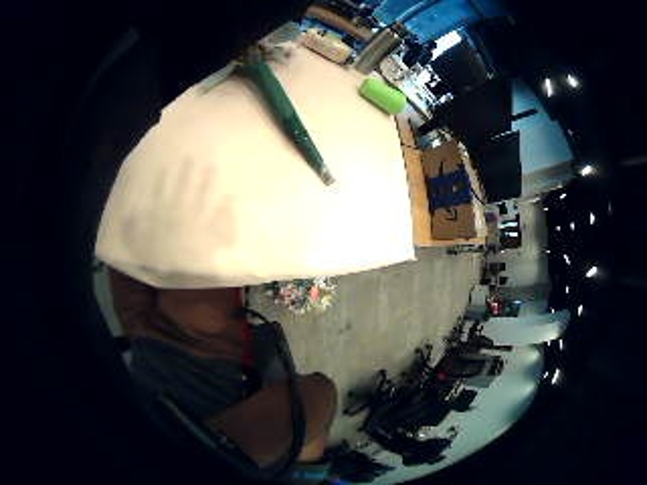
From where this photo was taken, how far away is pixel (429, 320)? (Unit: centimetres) 179.0cm from the camera.
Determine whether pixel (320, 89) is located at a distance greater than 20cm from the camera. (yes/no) Yes
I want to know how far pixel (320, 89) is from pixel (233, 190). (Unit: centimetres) I'd say 30.9cm.
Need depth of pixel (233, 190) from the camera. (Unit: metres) That's 0.223m.
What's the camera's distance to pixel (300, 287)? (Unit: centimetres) The camera is 83.4cm from pixel (300, 287).
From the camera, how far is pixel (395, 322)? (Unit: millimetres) I'd say 1425mm.
